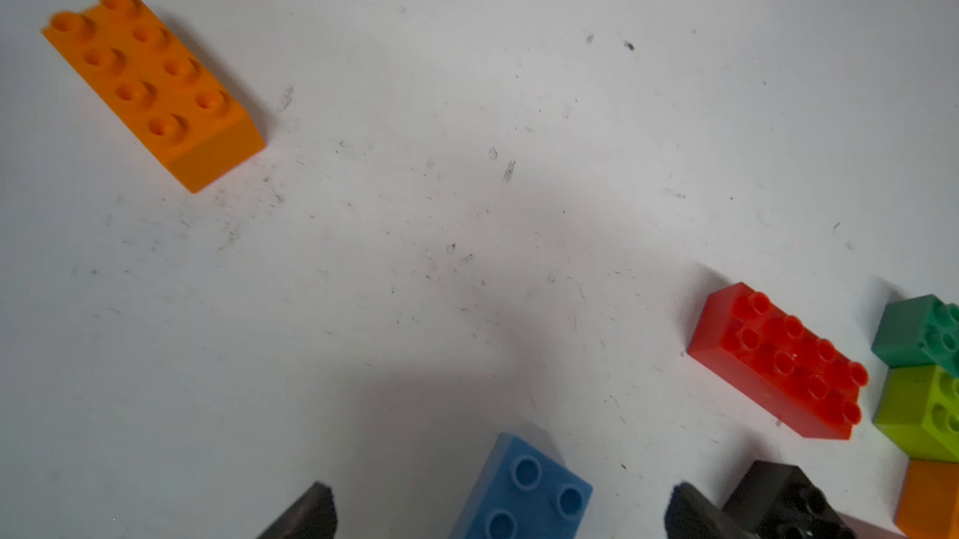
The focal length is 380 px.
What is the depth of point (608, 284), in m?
0.167
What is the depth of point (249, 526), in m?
0.118
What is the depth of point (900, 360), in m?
0.178
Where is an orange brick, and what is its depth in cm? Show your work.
Pixel: (135, 63)
Edges: (120, 117), (189, 52)
Size in the image = sqrt((189 - 120)**2 + (117 - 52)**2) = 95 px
Physical size ~ 3.0 cm
Distance from the camera = focal length * physical size / size in the image = 380 * 3.0 / 95 = 12.0 cm
